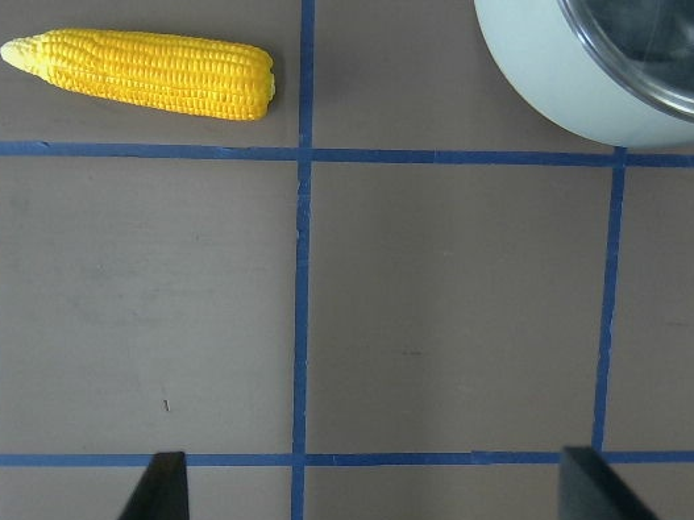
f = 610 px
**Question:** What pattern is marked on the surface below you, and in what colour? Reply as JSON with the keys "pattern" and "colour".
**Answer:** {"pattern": "grid", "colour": "blue"}

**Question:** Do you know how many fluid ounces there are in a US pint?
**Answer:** There are 16 US fluid ounces in a US pint.

**Question:** depth of the spot at (299, 19)
A rough figure will do. Don't use digits.
**Answer:** Forty-three centimetres

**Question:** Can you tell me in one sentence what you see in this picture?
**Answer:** I see a grey surface marked with a grid of blue lines, with an ear of yellow corn at the top left, part of a white pot with a glass lid at the top right, and two dark gripper fingers at the bottom edge.

